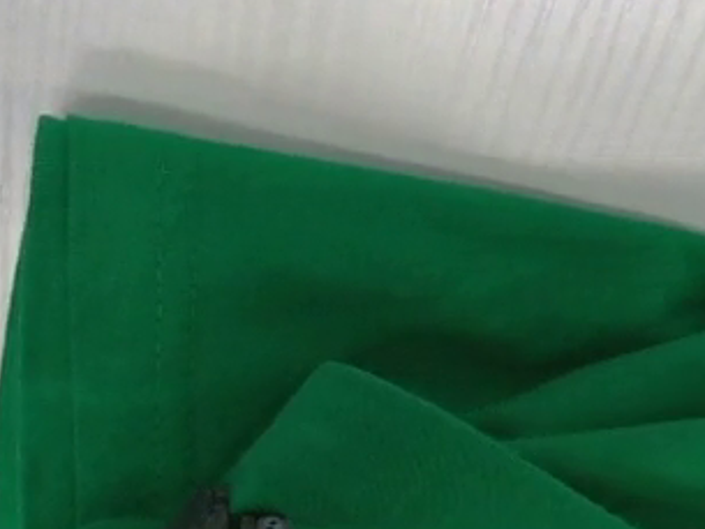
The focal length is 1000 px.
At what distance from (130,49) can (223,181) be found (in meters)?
0.028

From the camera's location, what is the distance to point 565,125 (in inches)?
7.48

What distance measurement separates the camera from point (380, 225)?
0.611ft

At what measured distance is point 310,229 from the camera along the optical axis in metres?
0.185

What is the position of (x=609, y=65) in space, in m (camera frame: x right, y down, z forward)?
(0.046, -0.036, 0.186)

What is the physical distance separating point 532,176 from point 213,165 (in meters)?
0.061

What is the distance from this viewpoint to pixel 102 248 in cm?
18.5

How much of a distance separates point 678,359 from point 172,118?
10.5 centimetres

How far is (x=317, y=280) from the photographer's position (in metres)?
0.188

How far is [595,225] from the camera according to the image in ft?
0.623

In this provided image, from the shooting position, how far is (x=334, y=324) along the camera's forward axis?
19.1cm

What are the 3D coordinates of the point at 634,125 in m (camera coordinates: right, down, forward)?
(0.052, -0.025, 0.191)

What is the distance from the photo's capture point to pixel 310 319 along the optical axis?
0.624 ft

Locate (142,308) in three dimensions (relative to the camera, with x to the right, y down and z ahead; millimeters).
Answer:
(-40, 8, 187)

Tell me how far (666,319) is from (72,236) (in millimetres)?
115

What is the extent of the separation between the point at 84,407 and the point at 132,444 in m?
0.012

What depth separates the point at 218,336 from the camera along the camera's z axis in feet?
0.619
